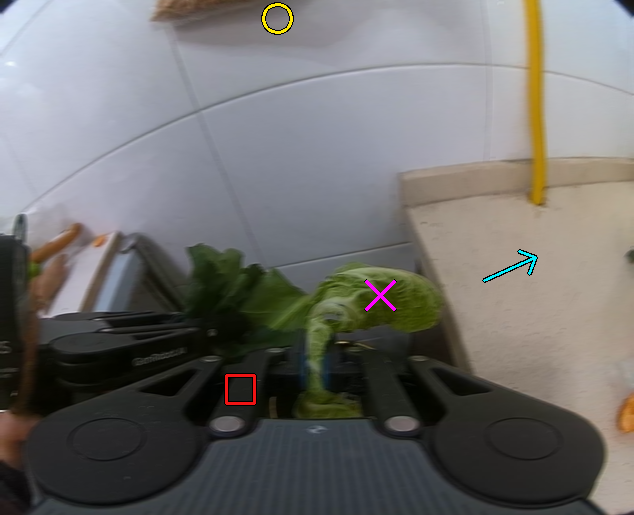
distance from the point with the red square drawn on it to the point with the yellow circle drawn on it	301mm
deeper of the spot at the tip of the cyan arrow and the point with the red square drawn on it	The spot at the tip of the cyan arrow
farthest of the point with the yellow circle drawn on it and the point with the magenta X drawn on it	The point with the yellow circle drawn on it
